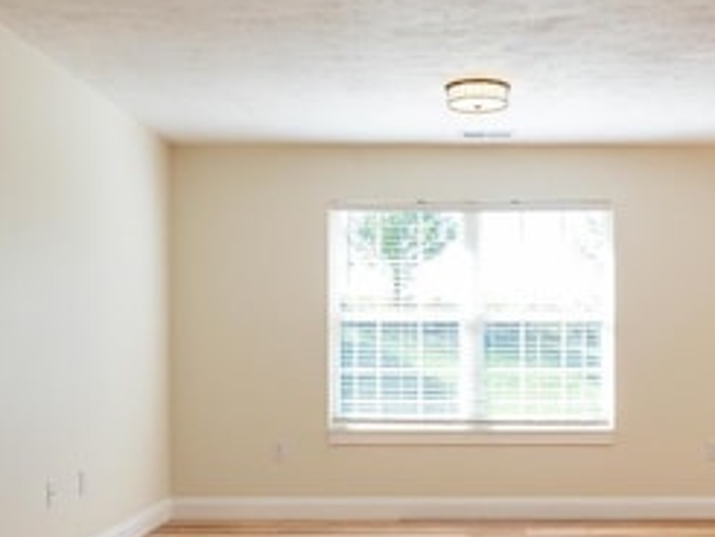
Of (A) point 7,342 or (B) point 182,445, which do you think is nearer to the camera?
(A) point 7,342

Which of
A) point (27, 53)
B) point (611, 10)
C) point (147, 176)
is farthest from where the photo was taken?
point (147, 176)

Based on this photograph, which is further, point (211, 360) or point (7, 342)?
point (211, 360)

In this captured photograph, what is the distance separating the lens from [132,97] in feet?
18.0

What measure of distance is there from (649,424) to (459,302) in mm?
1443

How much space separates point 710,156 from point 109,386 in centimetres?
393

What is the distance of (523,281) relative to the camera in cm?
662

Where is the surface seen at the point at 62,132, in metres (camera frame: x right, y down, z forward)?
(-1.35, -0.62, 4.96)

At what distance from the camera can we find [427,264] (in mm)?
6689

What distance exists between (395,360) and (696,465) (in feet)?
6.69

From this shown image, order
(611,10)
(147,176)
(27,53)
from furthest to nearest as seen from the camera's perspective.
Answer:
(147,176) > (27,53) > (611,10)

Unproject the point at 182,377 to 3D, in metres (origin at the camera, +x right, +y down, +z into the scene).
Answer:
(-1.10, 0.71, 6.68)

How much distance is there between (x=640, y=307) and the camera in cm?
650

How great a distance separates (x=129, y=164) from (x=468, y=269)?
85.6 inches

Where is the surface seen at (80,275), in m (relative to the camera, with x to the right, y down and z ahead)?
(-1.33, 0.04, 5.16)

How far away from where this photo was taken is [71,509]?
16.3 feet

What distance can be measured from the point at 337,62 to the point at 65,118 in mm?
1325

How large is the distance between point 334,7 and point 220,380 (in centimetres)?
334

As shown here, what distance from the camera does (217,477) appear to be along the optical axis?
21.8 feet

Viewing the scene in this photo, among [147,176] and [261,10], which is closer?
[261,10]

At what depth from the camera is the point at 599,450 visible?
21.2 ft

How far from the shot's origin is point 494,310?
260 inches

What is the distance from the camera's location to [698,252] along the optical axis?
21.3ft
